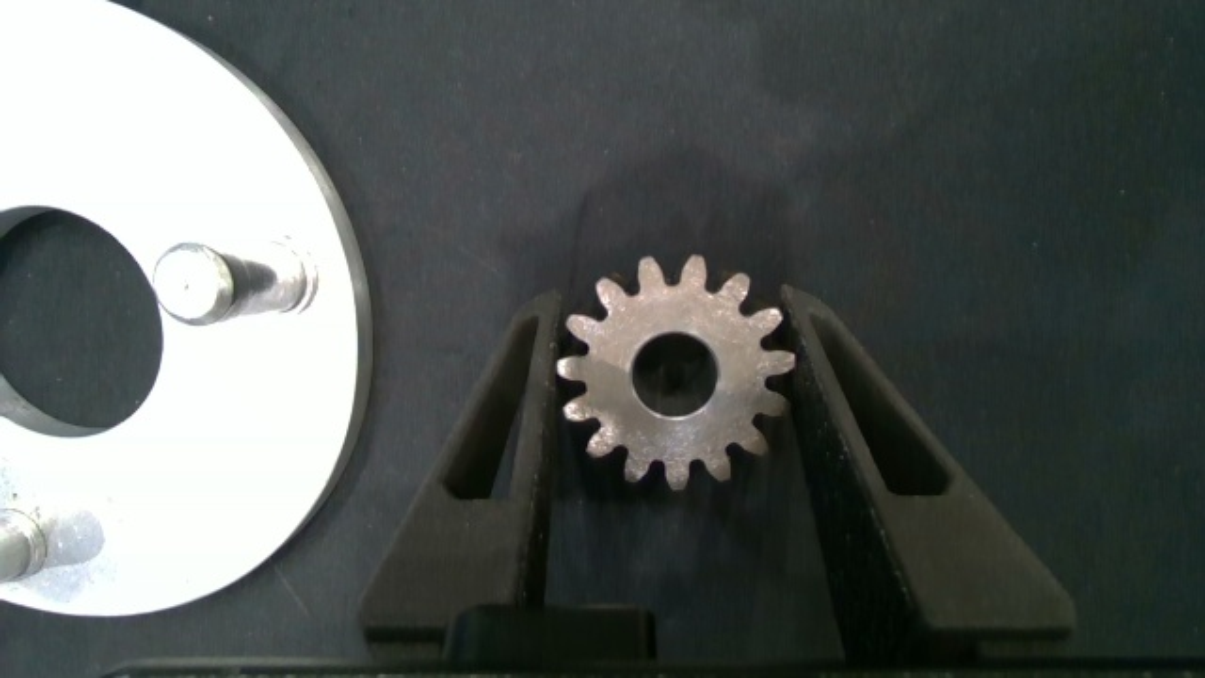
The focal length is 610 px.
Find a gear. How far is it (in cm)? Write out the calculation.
Location: (674, 313)
Opposite edges: (659, 459), (694, 257)
Apparent size = sqrt((694 - 659)^2 + (459 - 257)^2) = 205 px
True size ≈ 3.7 cm
Distance from the camera = focal length * true size / apparent size = 610 * 3.7 / 205 = 11.0 cm
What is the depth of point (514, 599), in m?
0.066
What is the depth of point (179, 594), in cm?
13.9
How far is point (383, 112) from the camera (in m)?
0.124
